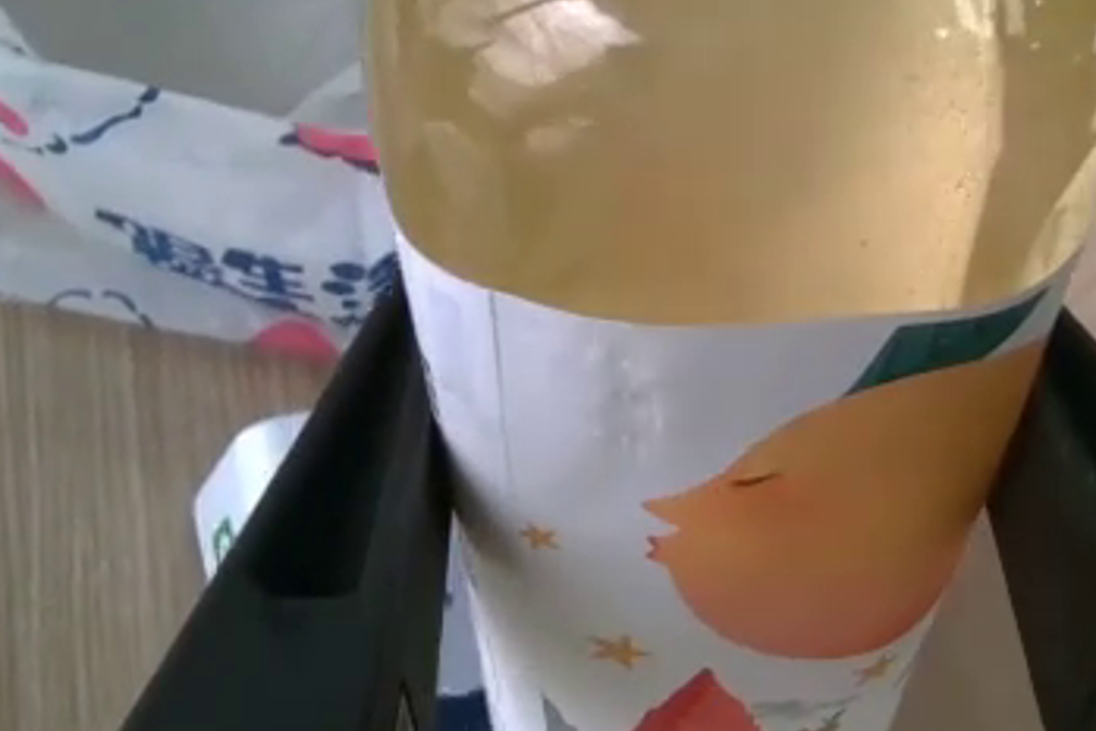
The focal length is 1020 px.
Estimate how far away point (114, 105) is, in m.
0.243
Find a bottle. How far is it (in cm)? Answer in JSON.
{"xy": [748, 20], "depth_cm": 7.2}
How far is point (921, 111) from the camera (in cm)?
7.3
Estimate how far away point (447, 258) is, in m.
0.079
